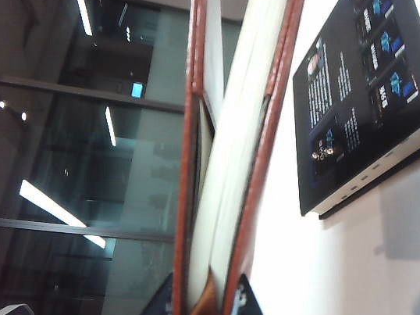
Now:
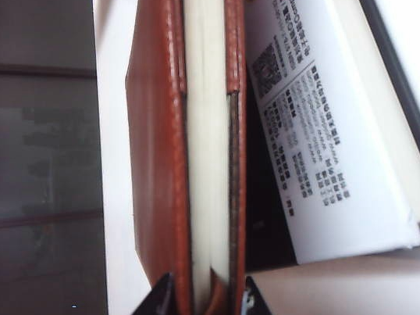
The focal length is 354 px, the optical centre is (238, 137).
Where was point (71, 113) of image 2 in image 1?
hidden
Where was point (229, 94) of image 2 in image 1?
moved
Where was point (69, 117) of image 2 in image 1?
hidden
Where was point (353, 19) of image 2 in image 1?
out of view
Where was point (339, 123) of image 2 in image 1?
out of view
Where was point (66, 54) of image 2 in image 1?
hidden
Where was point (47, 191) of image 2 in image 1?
[162, 219]
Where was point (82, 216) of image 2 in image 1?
hidden
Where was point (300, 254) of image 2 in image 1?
out of view
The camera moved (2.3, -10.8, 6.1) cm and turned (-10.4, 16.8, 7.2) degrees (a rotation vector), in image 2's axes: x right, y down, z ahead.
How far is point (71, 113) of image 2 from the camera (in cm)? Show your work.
Same point in image 1: hidden, so can't triangulate
Depth by eye: about 280.3 cm
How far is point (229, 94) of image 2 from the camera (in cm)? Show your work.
Same point in image 1: it moved, so can't triangulate
Depth by eye: about 8.6 cm
